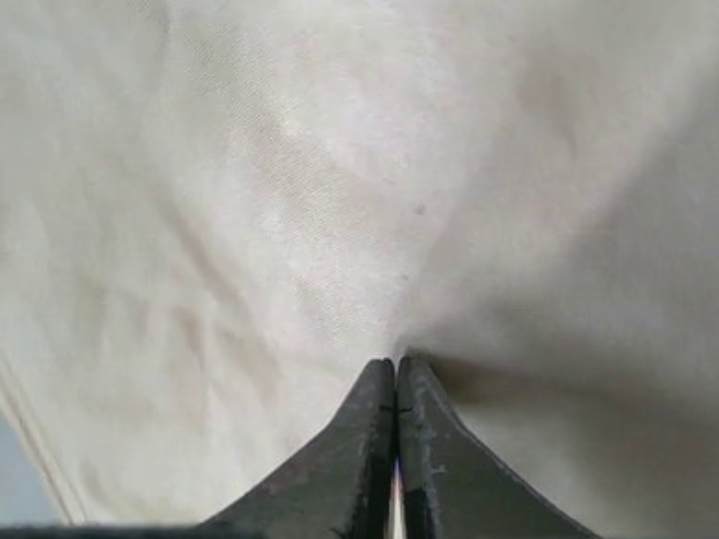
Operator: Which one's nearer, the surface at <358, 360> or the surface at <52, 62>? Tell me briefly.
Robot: That's the surface at <358, 360>.
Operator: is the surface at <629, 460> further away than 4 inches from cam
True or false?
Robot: true
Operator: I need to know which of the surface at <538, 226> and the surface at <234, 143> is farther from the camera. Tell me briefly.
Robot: The surface at <234, 143> is the farther one.
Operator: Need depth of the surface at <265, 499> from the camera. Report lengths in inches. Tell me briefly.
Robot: I'd say 3.4 inches.
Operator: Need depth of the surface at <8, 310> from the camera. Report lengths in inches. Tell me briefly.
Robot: Roughly 8.6 inches.
